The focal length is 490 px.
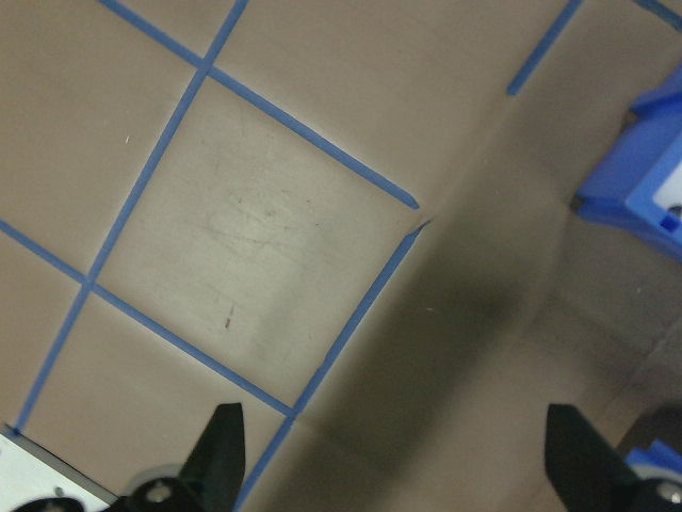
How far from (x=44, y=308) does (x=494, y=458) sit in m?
0.467

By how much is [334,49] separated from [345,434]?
0.357 m

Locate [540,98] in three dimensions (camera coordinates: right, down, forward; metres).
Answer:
(0.165, -0.133, 0.417)

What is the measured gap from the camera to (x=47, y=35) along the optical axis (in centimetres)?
45.7

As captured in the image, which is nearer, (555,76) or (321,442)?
(555,76)

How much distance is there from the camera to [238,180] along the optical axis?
45.6 cm

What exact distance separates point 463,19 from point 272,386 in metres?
0.374

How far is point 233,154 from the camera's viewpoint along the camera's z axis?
0.453 meters

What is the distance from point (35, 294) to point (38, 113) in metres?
0.178

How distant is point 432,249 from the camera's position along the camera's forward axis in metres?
0.445

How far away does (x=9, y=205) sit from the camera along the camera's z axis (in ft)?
1.594

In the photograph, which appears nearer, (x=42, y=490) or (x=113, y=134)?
(x=113, y=134)

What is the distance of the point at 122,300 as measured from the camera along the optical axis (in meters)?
0.486

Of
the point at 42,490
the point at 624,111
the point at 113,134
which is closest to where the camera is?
the point at 624,111

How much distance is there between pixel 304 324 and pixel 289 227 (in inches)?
3.67

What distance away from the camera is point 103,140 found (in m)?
0.465

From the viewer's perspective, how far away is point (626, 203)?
0.963 ft

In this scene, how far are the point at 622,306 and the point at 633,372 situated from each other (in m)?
0.062

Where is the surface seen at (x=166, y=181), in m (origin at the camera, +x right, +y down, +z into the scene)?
(-0.168, -0.070, 0.464)

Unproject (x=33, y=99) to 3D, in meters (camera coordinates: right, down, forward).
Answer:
(-0.297, -0.149, 0.468)

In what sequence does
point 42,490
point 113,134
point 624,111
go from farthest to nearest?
point 42,490
point 113,134
point 624,111

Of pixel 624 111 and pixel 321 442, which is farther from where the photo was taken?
pixel 321 442

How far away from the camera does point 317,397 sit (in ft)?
1.565
